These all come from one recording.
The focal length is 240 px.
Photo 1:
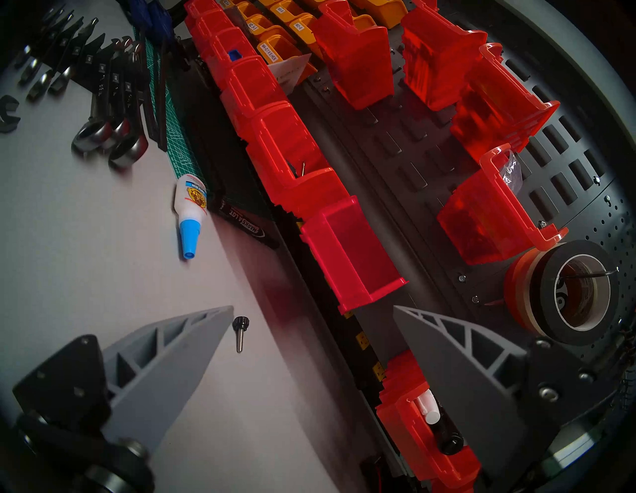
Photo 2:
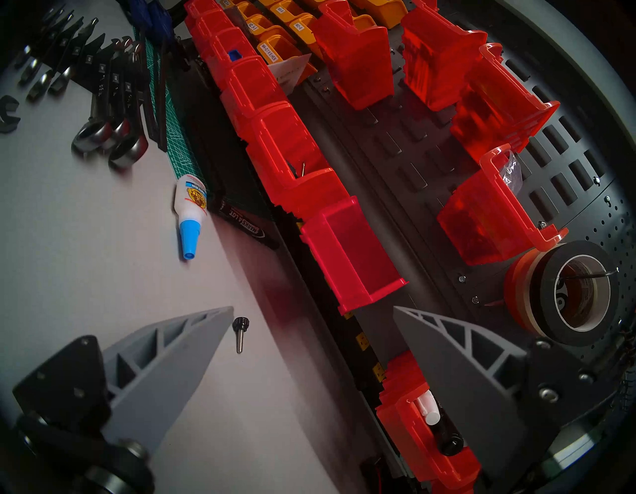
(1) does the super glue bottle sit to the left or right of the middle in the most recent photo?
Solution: Left.
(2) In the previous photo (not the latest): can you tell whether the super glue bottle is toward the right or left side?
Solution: Left.
